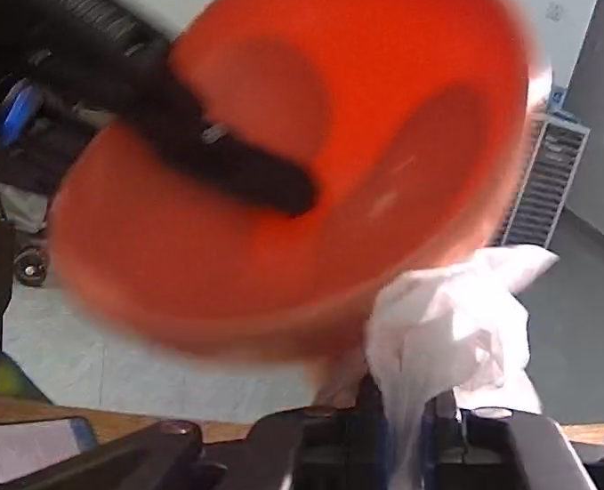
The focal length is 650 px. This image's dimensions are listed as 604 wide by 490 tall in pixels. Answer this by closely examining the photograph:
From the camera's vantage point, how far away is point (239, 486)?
7.7 centimetres

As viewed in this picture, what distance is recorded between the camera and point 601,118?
4347 mm

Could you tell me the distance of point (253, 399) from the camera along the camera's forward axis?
1.891m

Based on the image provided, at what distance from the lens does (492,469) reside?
0.306 feet

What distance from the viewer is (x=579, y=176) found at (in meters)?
4.534

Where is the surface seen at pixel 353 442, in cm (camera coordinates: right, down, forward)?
(0.7, 3.0, 10.0)

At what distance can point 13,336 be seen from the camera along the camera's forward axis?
1837 mm

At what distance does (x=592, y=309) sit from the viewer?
3.118 m

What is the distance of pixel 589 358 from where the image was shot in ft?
8.531

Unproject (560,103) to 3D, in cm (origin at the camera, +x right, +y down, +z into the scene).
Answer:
(135.4, -75.2, 327.6)

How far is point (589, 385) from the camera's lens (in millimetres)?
2368
